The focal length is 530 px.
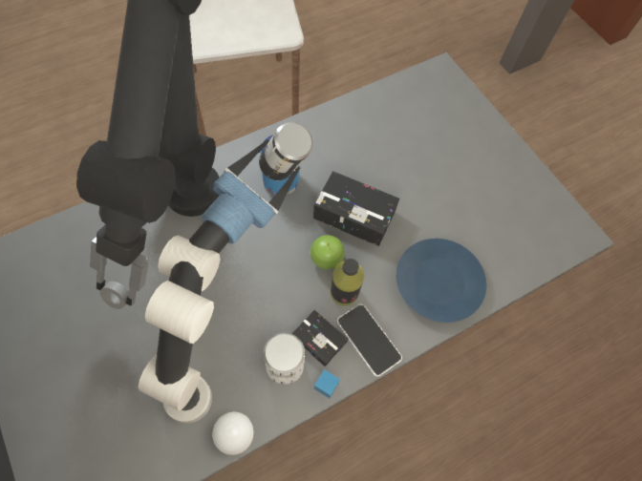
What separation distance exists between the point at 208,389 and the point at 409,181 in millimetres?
645

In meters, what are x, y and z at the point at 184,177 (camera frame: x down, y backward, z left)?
(-0.124, -1.042, 0.270)

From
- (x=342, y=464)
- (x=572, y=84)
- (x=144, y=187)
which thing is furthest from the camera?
(x=572, y=84)

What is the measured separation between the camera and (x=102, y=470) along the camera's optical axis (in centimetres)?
93.9

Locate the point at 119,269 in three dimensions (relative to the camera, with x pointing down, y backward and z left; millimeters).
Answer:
(62, -1109, 426)

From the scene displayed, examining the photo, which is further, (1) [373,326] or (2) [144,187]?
(1) [373,326]

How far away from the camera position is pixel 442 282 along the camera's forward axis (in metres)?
1.126

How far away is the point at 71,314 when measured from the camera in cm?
106.1

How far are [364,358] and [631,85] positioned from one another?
81.94 inches

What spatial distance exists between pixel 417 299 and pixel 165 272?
0.534 m

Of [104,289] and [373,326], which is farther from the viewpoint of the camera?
[373,326]

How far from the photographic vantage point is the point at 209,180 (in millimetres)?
1175

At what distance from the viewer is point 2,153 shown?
2071 millimetres

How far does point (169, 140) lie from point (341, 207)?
1.238 feet

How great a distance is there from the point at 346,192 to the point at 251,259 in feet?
0.824

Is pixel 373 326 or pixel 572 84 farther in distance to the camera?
pixel 572 84

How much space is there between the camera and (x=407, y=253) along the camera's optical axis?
1138 mm

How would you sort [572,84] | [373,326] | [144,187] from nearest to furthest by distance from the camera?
[144,187], [373,326], [572,84]

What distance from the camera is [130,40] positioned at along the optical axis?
2.468 feet

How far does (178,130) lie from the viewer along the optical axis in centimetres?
97.0

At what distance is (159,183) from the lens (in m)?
0.779

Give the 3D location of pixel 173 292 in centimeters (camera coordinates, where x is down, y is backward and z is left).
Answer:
(7.3, -73.5, 20.7)

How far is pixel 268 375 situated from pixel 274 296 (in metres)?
0.167
